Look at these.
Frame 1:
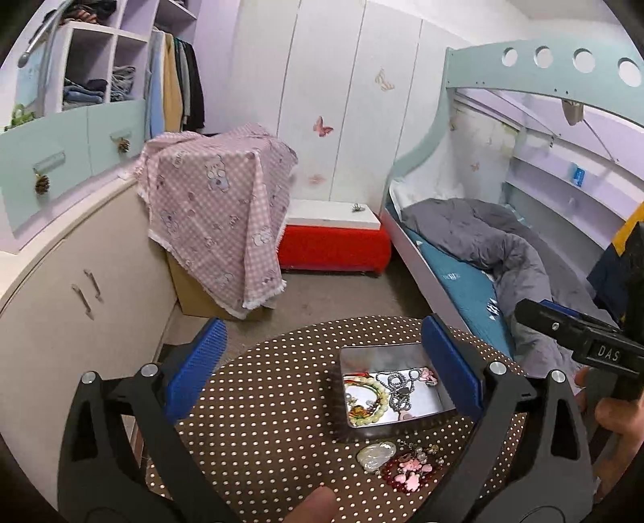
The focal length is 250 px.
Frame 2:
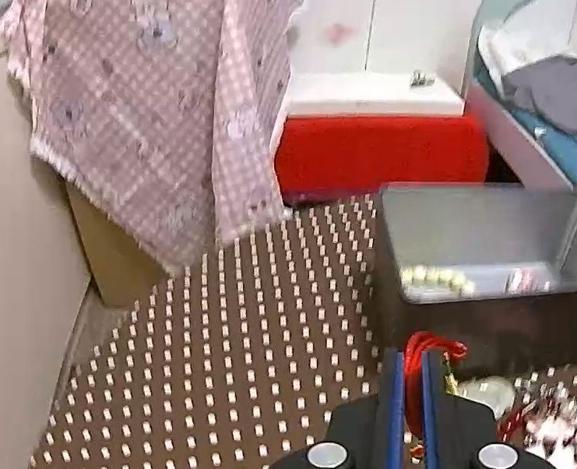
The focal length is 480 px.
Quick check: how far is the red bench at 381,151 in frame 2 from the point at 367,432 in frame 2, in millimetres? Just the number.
1415
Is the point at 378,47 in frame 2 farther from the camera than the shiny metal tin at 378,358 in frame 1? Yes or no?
yes
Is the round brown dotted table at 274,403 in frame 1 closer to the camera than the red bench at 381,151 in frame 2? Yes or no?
yes
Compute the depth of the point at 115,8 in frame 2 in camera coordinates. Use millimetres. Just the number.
829
